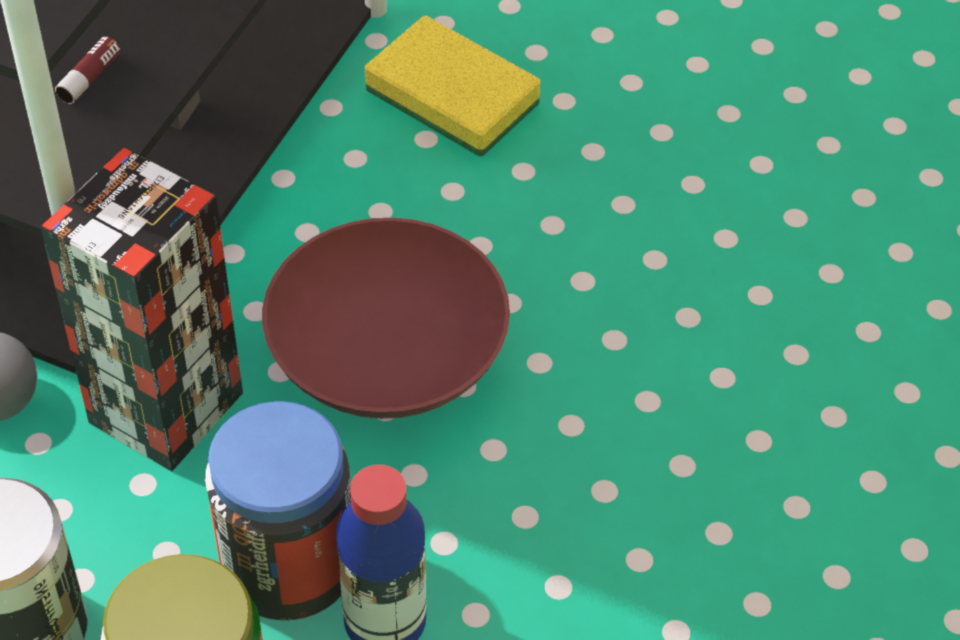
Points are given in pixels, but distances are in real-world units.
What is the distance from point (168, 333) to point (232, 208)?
0.777ft

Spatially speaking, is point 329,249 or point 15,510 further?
point 329,249

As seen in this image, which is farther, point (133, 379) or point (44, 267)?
point (44, 267)

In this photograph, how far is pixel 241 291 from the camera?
1.347 meters

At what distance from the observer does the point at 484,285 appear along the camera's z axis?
1.313 m

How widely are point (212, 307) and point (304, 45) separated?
1.111 feet

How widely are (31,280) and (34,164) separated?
0.457 feet

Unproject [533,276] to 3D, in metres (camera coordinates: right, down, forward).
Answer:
(0.036, -0.029, 1.357)

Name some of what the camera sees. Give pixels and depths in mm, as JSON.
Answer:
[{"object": "sponge", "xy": [452, 85], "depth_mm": 1432}, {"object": "bottle", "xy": [382, 559], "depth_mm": 1101}]

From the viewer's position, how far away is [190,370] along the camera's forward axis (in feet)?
3.987

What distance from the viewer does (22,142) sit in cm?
123.2

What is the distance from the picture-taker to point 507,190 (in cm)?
140.5

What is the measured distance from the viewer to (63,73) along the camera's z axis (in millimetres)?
1269

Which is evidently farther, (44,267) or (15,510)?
(44,267)

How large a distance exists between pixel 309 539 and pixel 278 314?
0.708 feet

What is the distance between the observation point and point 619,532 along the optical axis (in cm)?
123.3

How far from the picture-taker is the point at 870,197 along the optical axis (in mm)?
1404

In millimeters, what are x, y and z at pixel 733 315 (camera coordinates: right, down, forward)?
(168, -3, 1339)
